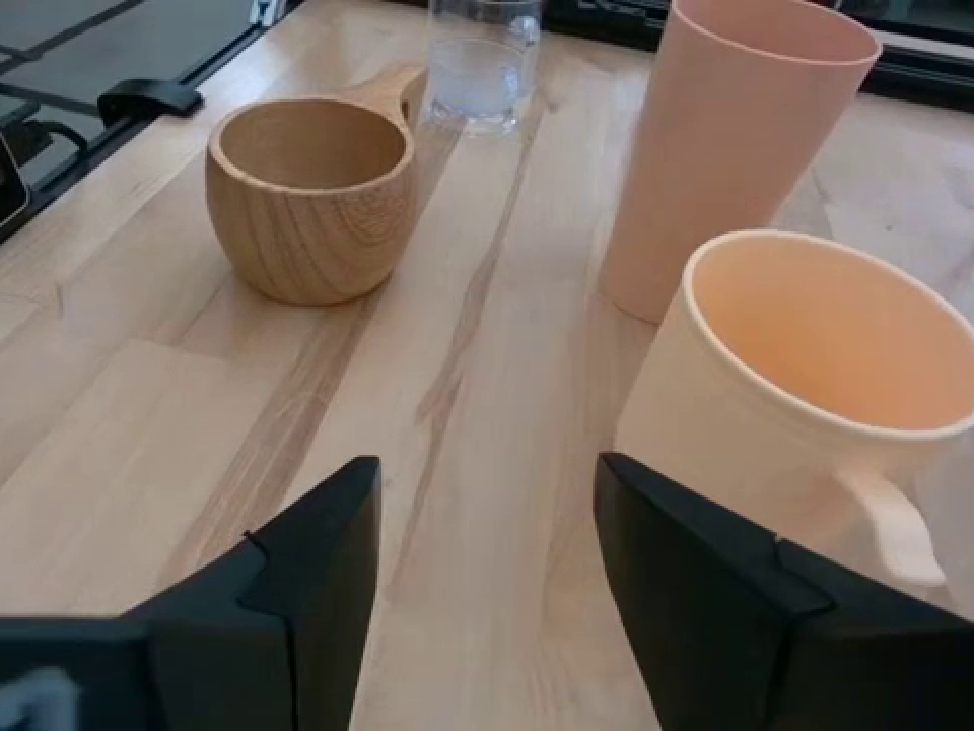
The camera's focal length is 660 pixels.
where's the handle at pixel (899, 530) from the tool tip, lateral vertical and depth
In inches, please. A rough figure will do. Number only. Count right and down and forward as positive.
[4, 1, 1]

Along the gripper's forward direction, how far do the fingertips have left to the cup at pixel (818, 374) in inches? A rough figure will do. Number only.
5

what's the side-to-side gap from the fingers to the cup at pixel (818, 374)
In inches, please. A rough figure will do. Number only. Count right as positive.
5

